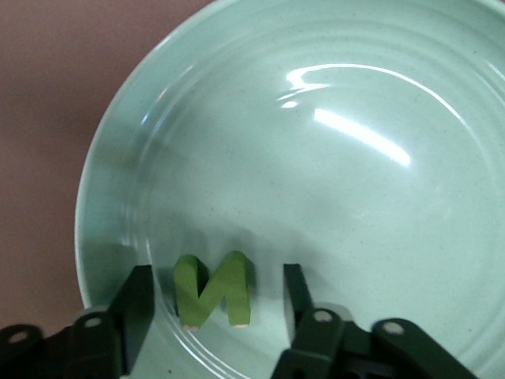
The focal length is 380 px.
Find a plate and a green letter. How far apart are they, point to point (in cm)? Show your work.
Plate: pixel (346, 122), depth ≈ 15.2 cm
Green letter: pixel (197, 300), depth ≈ 15.4 cm
Gap across the image ≈ 9.4 cm
Depth gap = 15.4 − 15.2 = 0.2 cm
Straight-line distance = √(gap across the image² + depth gap²) = √(9.4² + 0.2²) = 9.4 cm
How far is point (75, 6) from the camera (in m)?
0.151
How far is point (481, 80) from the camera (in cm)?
14.4
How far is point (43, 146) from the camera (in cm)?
15.8
